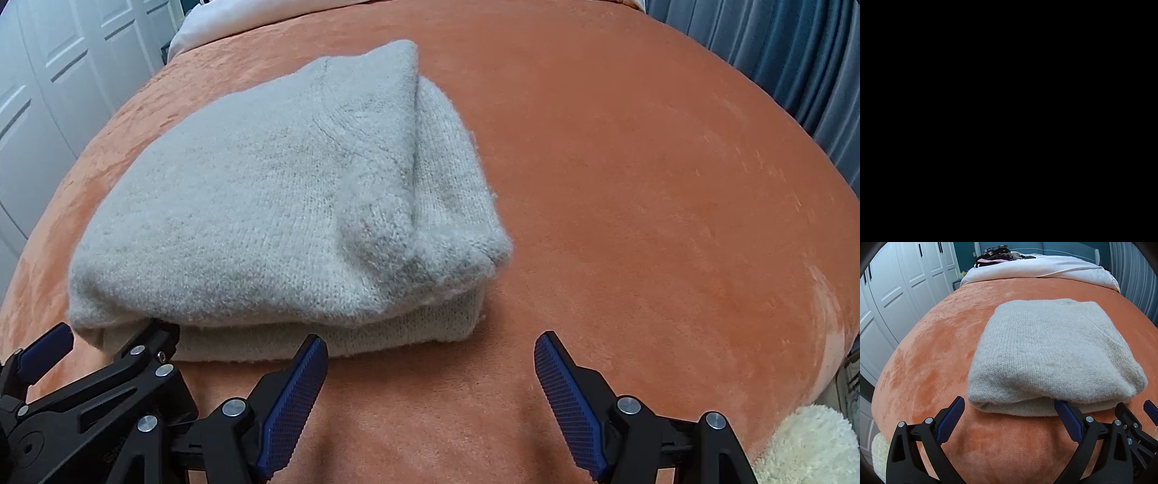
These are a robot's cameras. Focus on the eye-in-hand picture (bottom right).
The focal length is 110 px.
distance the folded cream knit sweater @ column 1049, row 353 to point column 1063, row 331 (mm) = 51
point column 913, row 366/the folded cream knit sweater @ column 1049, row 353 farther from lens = point column 913, row 366
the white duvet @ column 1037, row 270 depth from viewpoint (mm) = 644
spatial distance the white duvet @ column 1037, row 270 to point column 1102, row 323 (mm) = 808
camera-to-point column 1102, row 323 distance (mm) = 143
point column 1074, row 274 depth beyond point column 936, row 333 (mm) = 376
